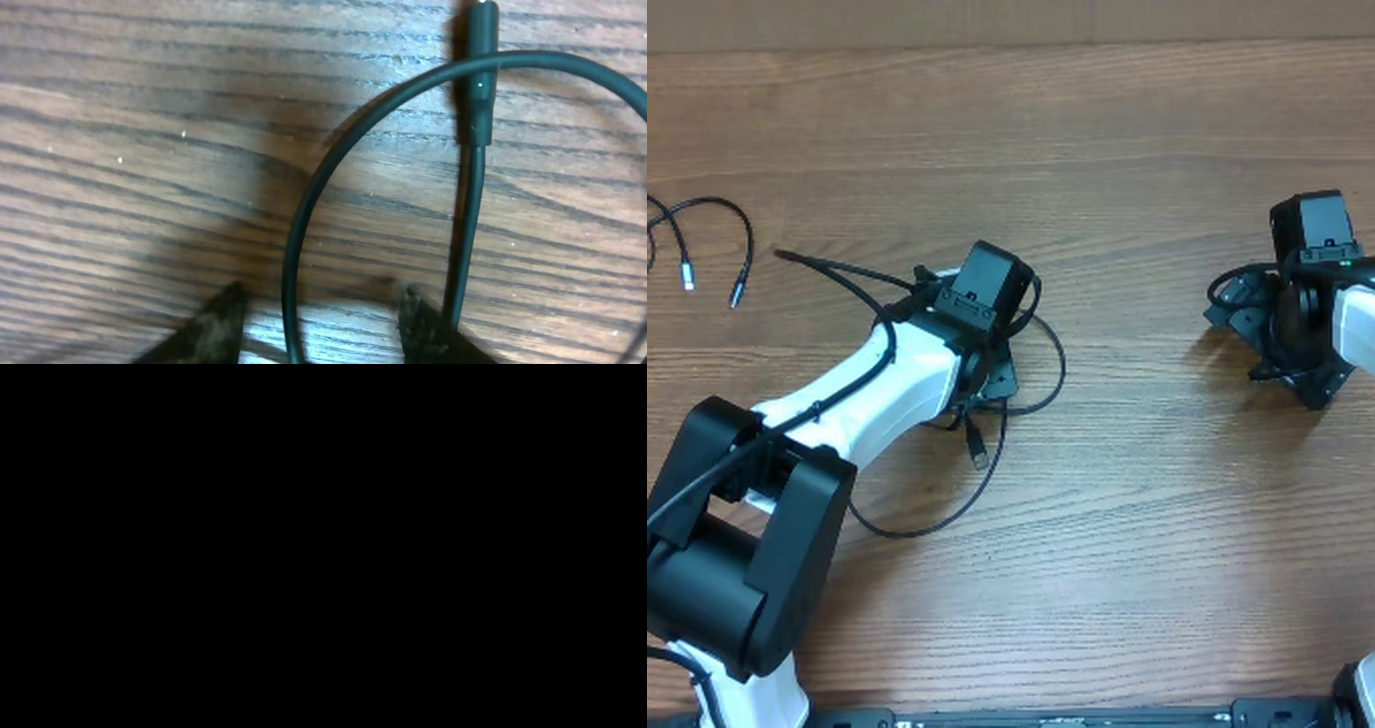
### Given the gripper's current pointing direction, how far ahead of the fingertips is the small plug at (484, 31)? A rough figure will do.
Around 2 cm forward.

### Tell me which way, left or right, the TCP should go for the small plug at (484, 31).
My answer: right.

